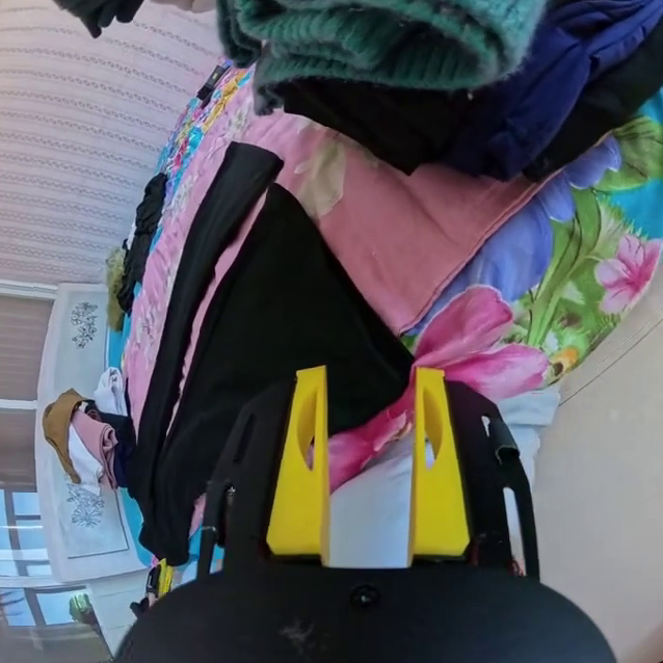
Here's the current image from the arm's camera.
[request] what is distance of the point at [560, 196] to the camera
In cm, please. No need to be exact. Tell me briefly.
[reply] From the viewpoint of this photo, the point at [560, 196] is 12 centimetres away.
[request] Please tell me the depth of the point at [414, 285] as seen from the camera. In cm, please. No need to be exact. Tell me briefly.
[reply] In camera coordinates, the point at [414, 285] has a depth of 17 centimetres.
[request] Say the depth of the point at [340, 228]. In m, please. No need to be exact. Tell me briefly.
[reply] Looking through the camera, the point at [340, 228] is about 0.21 metres away.
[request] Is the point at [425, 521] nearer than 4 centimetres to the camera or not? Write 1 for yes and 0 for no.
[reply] 0
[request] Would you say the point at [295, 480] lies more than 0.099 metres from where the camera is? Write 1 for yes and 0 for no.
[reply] 0
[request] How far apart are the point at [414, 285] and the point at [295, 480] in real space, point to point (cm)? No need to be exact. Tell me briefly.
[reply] Going straight from the point at [414, 285] to the point at [295, 480] covers 14 centimetres.
